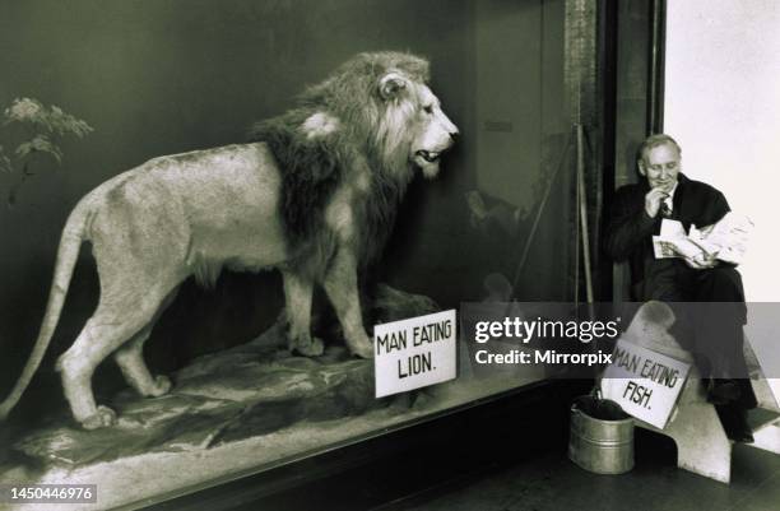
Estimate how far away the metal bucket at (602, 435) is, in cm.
308.4
